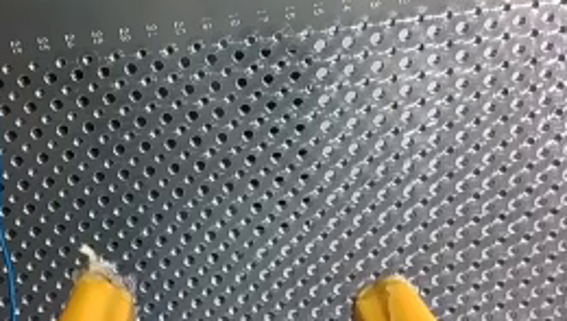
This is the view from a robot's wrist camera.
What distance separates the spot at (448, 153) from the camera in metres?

0.514 meters

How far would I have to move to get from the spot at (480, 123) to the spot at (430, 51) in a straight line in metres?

0.069 meters

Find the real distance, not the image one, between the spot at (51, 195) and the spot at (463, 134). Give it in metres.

0.322 meters

